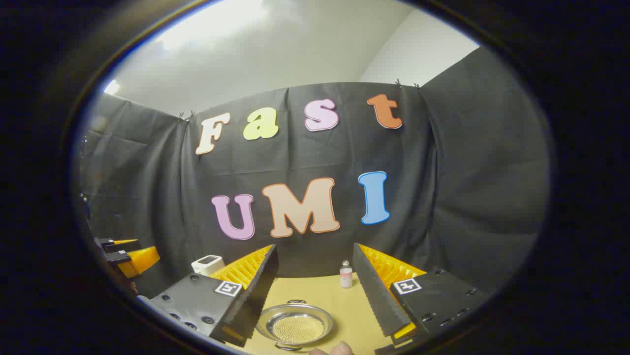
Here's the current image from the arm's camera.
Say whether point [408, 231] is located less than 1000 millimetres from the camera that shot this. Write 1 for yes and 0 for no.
1
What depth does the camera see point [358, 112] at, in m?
0.872 metres from the camera.
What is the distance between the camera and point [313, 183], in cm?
About 81.4 centimetres from the camera.
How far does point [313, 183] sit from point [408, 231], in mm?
About 642 millimetres apart.
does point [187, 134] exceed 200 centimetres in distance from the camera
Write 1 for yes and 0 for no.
0
